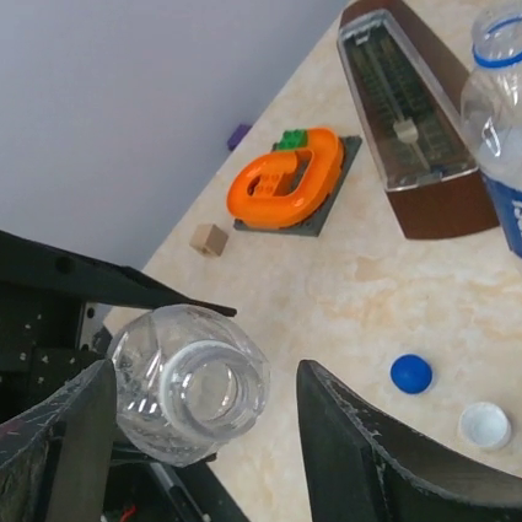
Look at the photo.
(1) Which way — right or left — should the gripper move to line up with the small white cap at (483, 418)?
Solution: Right.
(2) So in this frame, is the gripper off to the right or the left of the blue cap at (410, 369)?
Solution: Left.
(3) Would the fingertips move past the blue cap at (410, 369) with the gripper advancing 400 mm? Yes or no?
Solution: Yes.
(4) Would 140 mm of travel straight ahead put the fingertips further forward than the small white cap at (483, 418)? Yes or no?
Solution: Yes.
